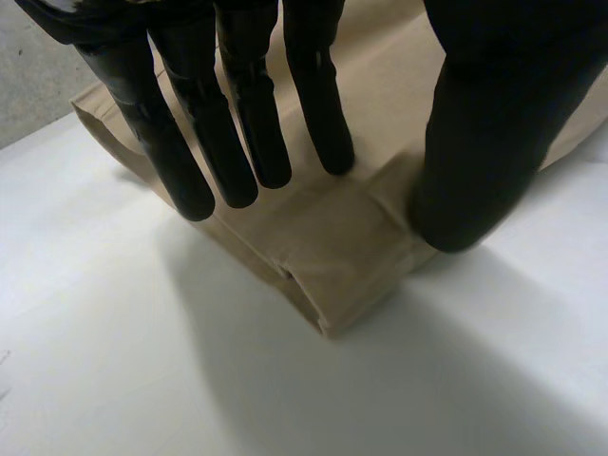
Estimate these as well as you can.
**What's the distance to pixel (36, 142) from the camera position?
(A) 1.15 m
(B) 0.52 m**
(B)

**What is the depth value of pixel (62, 57)?
(A) 0.27 m
(B) 1.25 m
(C) 0.58 m**
(C)

**Does the gap between the lens and pixel (59, 93) exceed 0.4 m?
(A) No
(B) Yes**
(B)

**What is the true 3D distance from pixel (36, 142) to pixel (59, 93)?
(A) 0.02 m
(B) 0.04 m
(C) 0.07 m
(D) 0.12 m**
(D)

